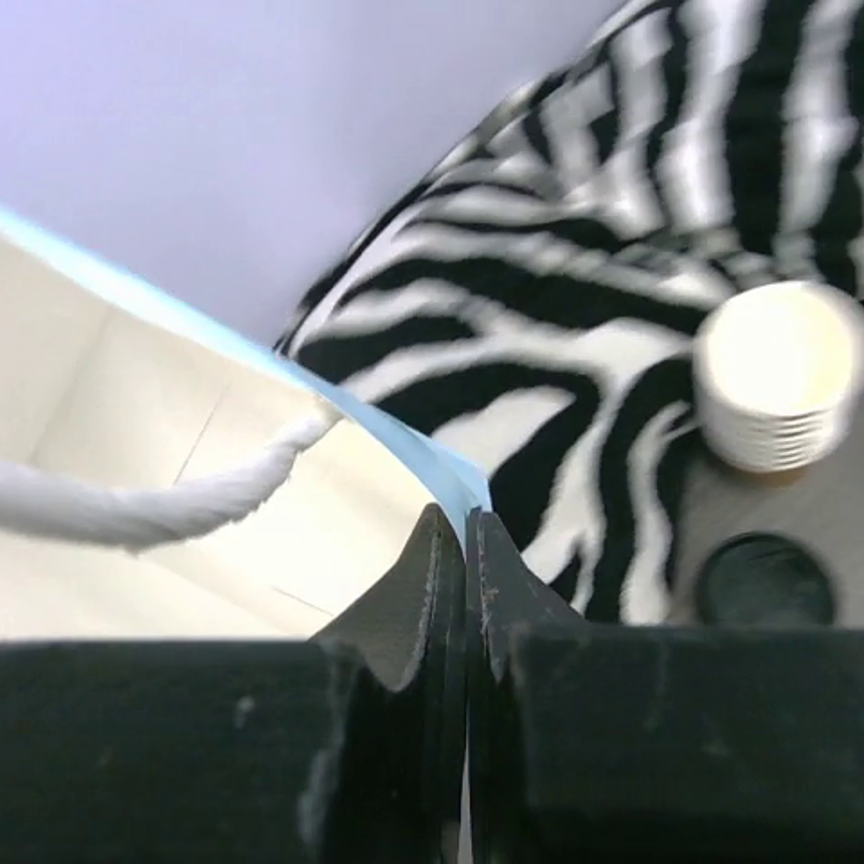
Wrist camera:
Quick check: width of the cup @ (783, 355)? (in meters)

0.099 m

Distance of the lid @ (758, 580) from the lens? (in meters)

0.448 m

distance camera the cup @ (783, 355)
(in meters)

0.416 m

